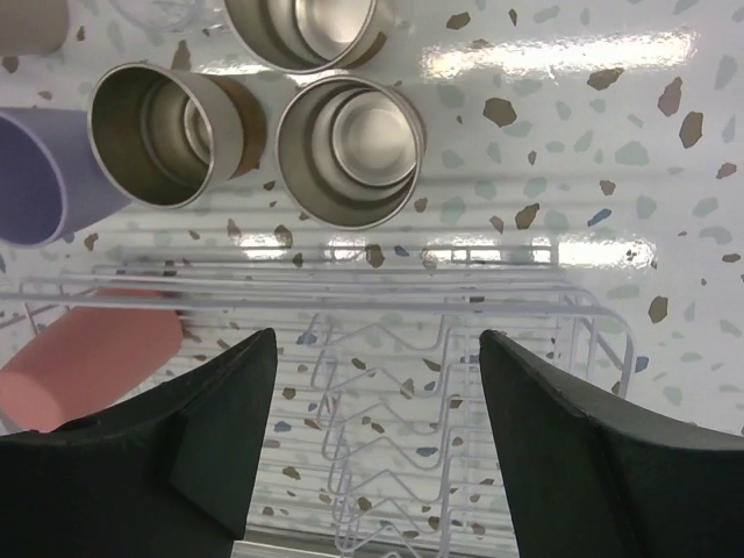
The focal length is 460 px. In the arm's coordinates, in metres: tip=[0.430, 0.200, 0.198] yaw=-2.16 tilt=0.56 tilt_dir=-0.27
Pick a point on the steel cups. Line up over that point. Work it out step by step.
Steel cups: pixel (163, 122)
Spot straight below the gripper: (432, 221)
Offset right in the picture ≈ -0.177 m
Offset up in the picture ≈ 0.067 m
Picture right, in the arm's axes = (cos(yaw), sin(yaw)) = (cos(-2.16), sin(-2.16)) = (-0.556, -0.831)
Picture up, in the arm's axes = (-sin(yaw), cos(yaw)) = (0.831, -0.556)
Move = offset right × picture right + offset up × picture up = -0.177 × (-0.556, -0.831) + 0.067 × (0.831, -0.556) = (0.154, 0.110) m
Target = tip + move = (0.430, 0.200) + (0.154, 0.110) = (0.584, 0.310) m
Length of the move = √(0.154² + 0.110²) = 0.189 m
Lined up already (within 0.02 m)? 0.189 ≥ 0.02, so no
